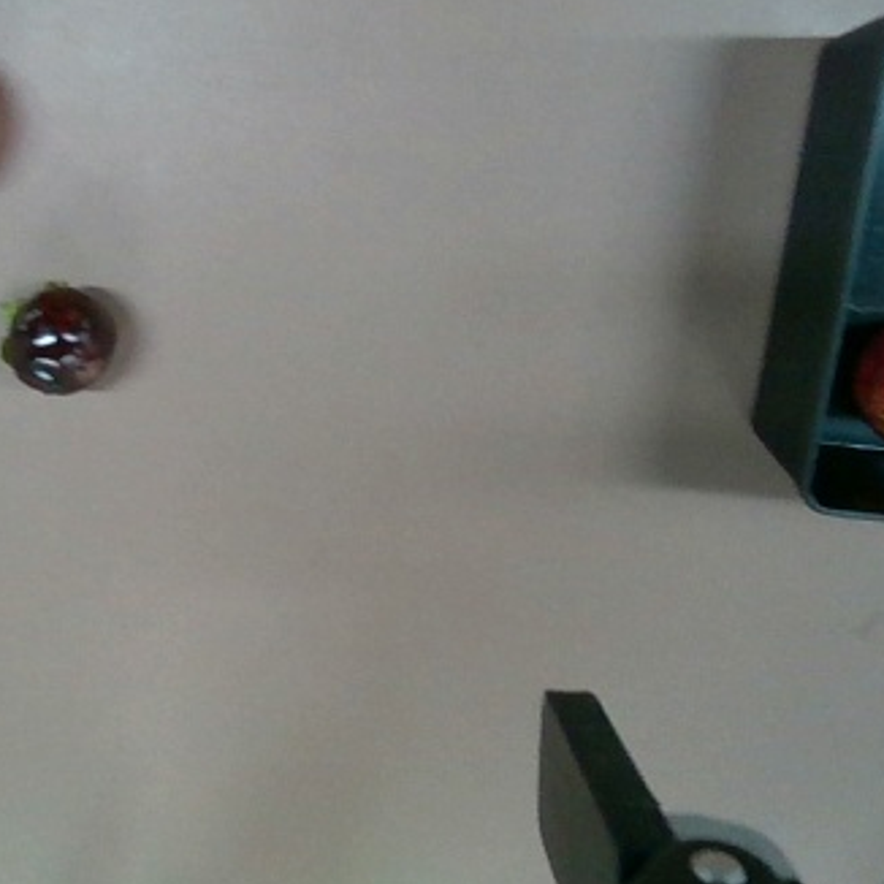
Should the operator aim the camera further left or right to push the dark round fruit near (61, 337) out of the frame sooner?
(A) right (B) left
A

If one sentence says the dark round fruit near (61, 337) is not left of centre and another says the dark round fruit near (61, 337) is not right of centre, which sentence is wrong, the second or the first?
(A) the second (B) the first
B

